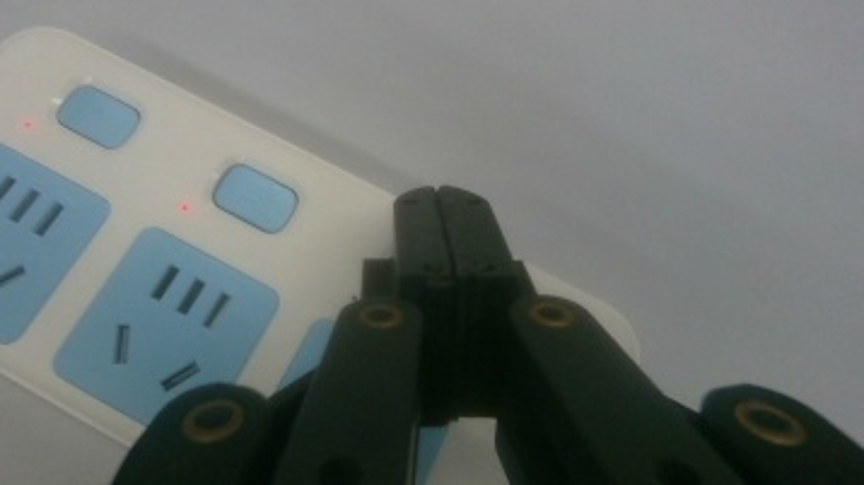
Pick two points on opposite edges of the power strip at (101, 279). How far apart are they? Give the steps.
Physical span ≈ 6.9 cm
Opposite edges: (43, 395), (194, 98)
Apparent span = √((194 - 43)² + (395 - 98)²) = 333 px
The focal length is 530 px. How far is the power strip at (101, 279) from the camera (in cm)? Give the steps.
Depth = focal length × physical span / apparent span = 530 × 6.9 / 333 = 11.0 cm
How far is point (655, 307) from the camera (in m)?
0.148
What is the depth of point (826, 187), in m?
0.165
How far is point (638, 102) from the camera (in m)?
0.169
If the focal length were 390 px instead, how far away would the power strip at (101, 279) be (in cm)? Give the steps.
Depth = focal length × physical span / apparent span = 390 × 6.9 / 333 = 8.1 cm
